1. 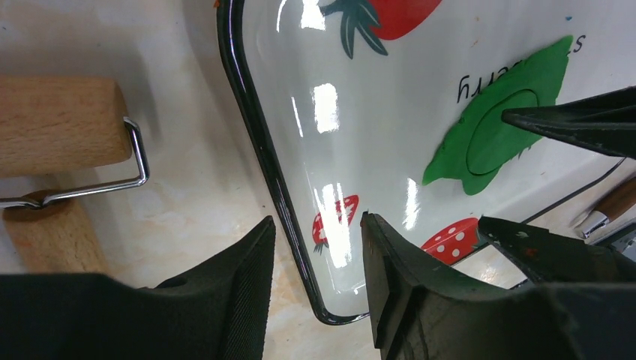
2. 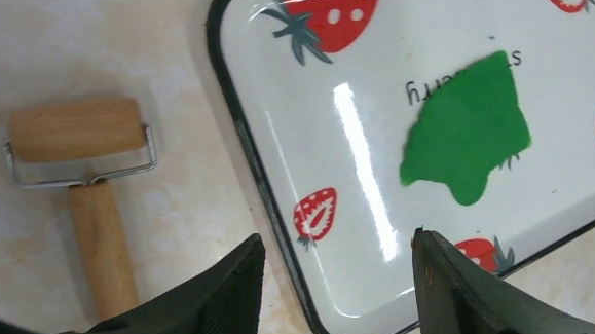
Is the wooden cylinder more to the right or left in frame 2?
left
